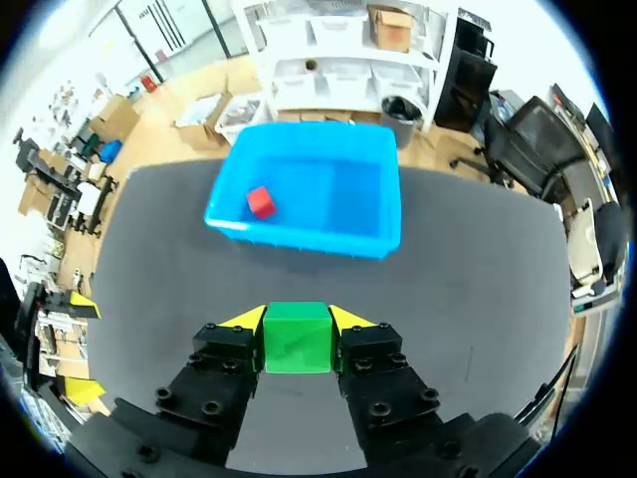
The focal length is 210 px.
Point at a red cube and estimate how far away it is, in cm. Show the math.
Location: (260, 201)
Edge pixels: (254, 190), (267, 216)
Apparent size = √((267 − 254)² + (216 − 190)²) = 29 px
Physical size ≈ 4.1 cm
Distance = focal length × physical size ÷ apparent size = 210 × 4.1 ÷ 29 = 29.7 cm
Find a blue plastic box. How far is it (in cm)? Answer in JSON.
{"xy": [328, 174], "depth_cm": 31.0}
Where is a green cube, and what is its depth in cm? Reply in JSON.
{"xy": [297, 328], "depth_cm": 9.6}
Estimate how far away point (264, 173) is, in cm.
32.8
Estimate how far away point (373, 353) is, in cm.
7.2
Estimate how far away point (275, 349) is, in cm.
9.3
